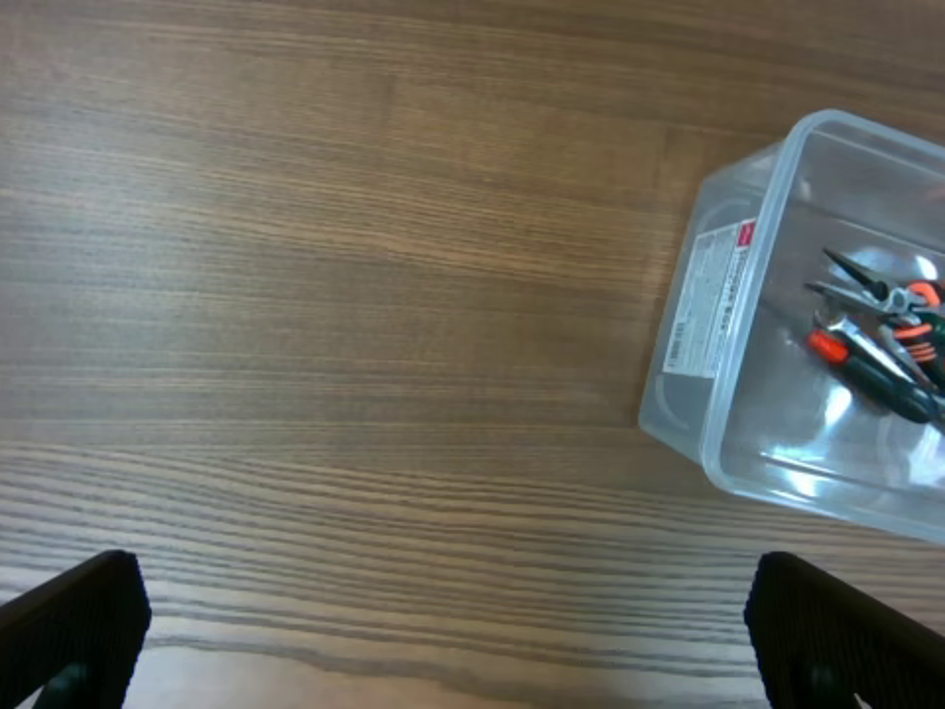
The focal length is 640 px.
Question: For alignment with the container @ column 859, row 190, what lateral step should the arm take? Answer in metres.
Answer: right by 0.245

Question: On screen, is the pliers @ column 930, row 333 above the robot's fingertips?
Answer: yes

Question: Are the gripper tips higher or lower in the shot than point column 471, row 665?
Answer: higher

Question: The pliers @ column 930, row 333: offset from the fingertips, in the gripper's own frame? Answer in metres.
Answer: right by 0.297 / down by 0.088 / forward by 0.290

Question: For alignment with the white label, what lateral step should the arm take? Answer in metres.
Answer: right by 0.139

